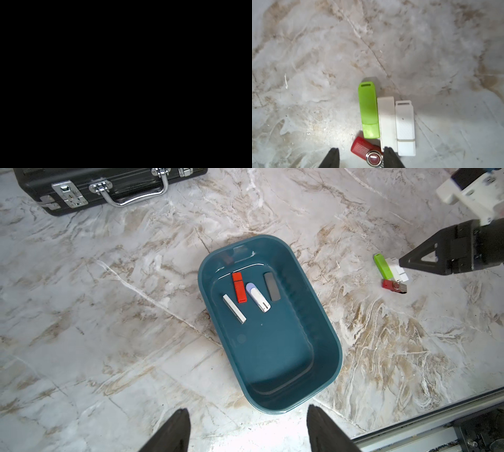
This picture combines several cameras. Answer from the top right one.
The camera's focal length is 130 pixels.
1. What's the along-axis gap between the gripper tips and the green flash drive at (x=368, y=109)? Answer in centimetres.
Roughly 4.4 centimetres
